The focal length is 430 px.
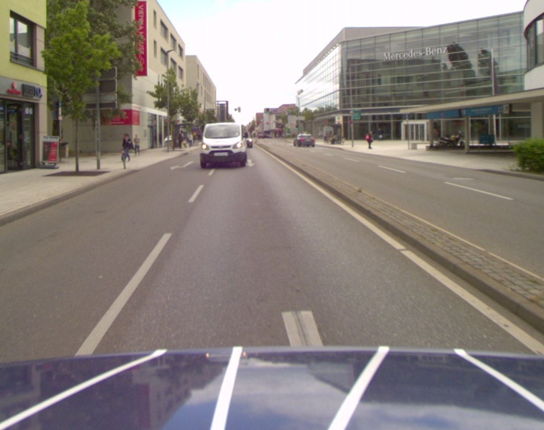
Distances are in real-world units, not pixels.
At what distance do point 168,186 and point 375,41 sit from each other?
60374mm

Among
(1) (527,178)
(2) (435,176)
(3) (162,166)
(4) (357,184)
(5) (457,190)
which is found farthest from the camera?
(3) (162,166)

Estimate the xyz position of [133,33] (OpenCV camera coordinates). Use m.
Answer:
(-10.17, -13.12, 28.97)

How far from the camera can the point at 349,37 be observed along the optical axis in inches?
2932

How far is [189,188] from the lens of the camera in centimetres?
1293

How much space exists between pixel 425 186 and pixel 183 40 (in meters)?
51.7

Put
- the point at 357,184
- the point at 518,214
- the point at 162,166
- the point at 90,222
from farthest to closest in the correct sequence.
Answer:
the point at 162,166 > the point at 357,184 > the point at 518,214 > the point at 90,222

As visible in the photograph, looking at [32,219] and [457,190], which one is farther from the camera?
[457,190]

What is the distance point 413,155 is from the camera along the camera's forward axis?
3326cm

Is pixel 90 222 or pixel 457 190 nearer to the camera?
pixel 90 222

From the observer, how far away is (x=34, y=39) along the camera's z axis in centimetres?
1633

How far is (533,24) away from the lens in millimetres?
21596

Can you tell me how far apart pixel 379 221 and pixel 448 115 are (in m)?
23.3

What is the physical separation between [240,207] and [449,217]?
14.7 feet

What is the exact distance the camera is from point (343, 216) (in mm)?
8996

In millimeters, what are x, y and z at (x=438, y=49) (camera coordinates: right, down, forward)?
(23234, -23269, 59609)

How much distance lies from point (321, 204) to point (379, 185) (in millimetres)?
4692

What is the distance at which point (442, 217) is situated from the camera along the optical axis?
9.44 metres

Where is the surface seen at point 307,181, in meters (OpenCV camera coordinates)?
(1.08, -1.13, 14.13)

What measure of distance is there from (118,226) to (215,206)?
8.04ft

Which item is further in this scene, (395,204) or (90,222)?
(395,204)

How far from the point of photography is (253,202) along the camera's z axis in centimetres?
995

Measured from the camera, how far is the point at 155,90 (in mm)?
39535
